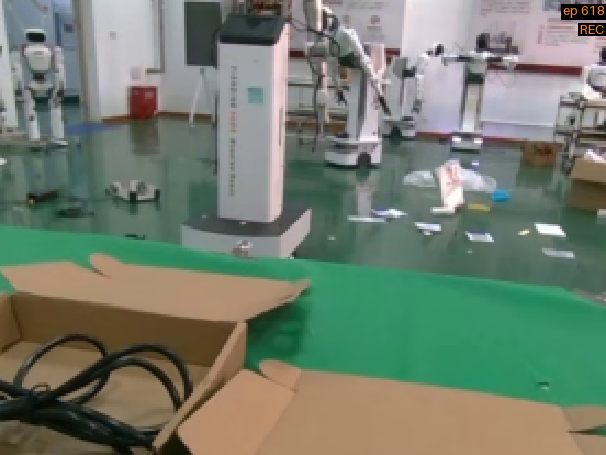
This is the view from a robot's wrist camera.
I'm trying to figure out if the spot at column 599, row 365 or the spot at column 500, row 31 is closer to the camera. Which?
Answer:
the spot at column 599, row 365
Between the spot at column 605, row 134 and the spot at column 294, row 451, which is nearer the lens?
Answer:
the spot at column 294, row 451
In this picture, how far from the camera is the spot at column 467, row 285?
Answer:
about 74.2 centimeters
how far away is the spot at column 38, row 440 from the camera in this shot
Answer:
about 40.2 centimeters
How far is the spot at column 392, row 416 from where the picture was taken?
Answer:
about 41.9 centimeters
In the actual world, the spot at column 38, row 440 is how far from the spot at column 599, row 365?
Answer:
about 54.1 centimeters
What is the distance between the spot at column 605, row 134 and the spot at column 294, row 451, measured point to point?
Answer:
about 586.4 centimeters
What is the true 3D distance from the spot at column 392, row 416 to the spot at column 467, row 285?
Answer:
about 36.9 centimeters
